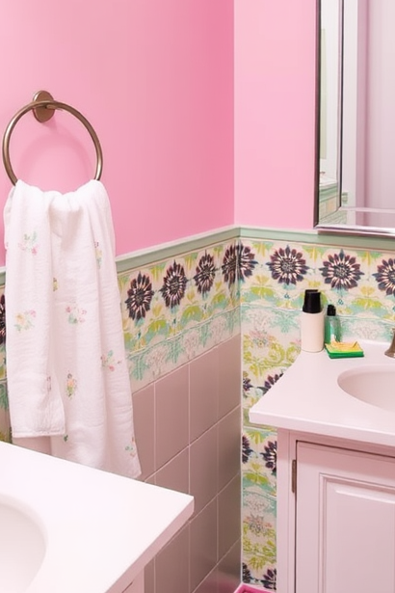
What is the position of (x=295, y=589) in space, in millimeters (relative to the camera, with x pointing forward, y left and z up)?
(1761, -208, -619)

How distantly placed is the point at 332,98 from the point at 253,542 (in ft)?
4.06

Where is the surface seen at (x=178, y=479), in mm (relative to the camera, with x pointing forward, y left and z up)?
(1865, 46, -419)

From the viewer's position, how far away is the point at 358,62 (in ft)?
6.10

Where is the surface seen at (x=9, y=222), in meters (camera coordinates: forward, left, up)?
(1.23, 0.31, 0.12)

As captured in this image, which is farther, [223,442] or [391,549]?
[223,442]

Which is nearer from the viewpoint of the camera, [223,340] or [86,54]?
[86,54]

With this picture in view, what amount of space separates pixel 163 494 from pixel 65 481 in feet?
0.46

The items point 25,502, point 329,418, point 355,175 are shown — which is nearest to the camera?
point 25,502

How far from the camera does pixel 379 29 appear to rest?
1819mm

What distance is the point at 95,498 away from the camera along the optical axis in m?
1.06

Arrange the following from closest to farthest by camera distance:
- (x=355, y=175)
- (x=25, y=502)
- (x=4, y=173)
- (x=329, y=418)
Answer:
1. (x=25, y=502)
2. (x=4, y=173)
3. (x=329, y=418)
4. (x=355, y=175)

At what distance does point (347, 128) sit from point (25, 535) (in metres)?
1.29

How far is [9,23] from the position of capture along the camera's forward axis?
123 centimetres

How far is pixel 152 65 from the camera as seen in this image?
1.65m

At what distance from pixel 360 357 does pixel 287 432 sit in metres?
0.35

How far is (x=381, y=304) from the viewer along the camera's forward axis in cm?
197

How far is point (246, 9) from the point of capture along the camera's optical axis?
1993 millimetres

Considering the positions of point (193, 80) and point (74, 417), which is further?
point (193, 80)

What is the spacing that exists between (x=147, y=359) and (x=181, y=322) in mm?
160

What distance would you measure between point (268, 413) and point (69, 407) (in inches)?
17.9

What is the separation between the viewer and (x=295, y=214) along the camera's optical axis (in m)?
2.04

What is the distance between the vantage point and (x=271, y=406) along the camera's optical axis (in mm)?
1636
